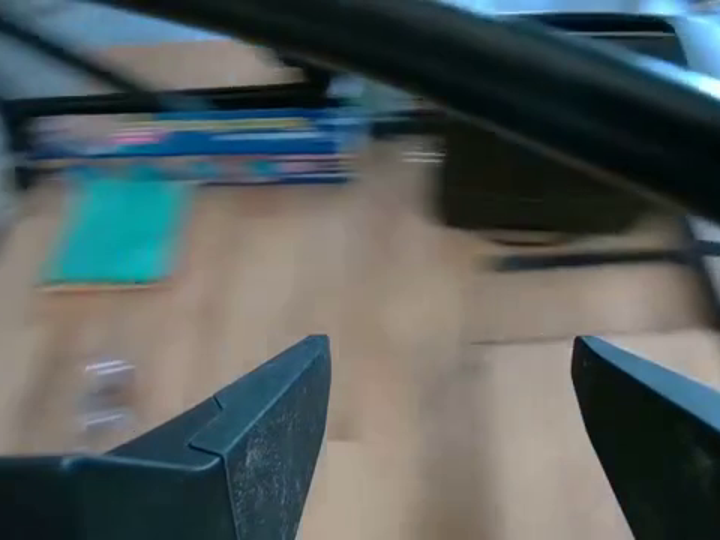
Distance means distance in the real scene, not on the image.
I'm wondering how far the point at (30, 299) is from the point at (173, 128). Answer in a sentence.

It's about 9 in.

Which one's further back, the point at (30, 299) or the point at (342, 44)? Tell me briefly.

The point at (30, 299), I'd say.

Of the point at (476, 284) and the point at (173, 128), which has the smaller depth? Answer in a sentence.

The point at (476, 284) is closer to the camera.

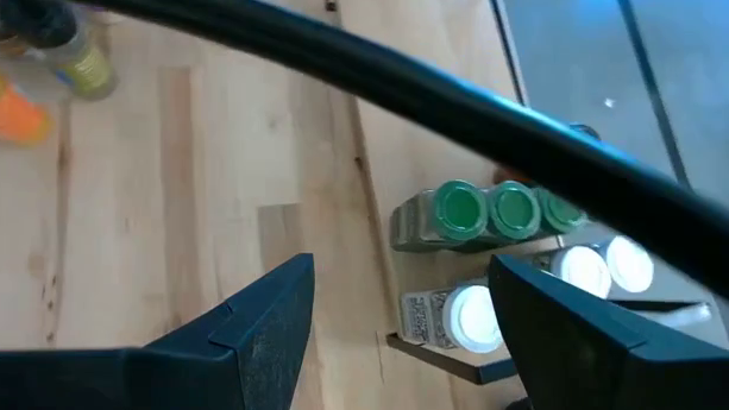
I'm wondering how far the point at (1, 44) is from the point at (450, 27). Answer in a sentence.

It's about 18 in.

